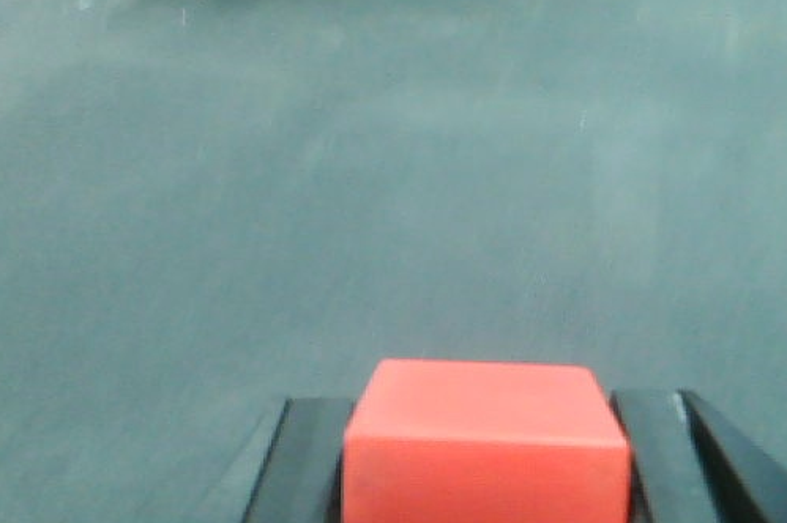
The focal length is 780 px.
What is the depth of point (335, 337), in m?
0.484
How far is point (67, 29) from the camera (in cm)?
84.3
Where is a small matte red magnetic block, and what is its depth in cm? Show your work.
Location: (489, 468)
Edges: (343, 499), (626, 499)
Size in the image = 626 - 343 = 283 px
True size ~ 3.4 cm
Distance from the camera = focal length * true size / size in the image = 780 * 3.4 / 283 = 9.4 cm
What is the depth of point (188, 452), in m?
0.422
